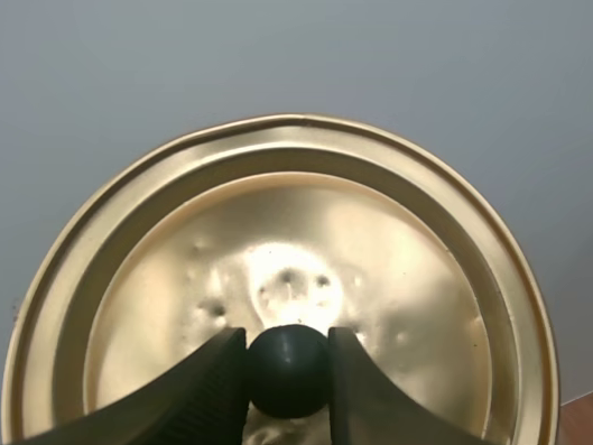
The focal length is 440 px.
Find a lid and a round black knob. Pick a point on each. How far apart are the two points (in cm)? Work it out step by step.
Lid: at (257, 225), depth ~ 15.1 cm
Round black knob: at (287, 358), depth ~ 11.9 cm
Difference across the image ~ 3.9 cm
Depth difference = 15.1 - 11.9 = 3.2 cm
Distance = sqrt(difference across the image**2 + depth difference**2) = sqrt(3.9**2 + 3.2**2) = 5.0 cm
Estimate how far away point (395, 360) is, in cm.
14.4
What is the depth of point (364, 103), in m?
0.28
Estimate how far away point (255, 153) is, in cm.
14.7
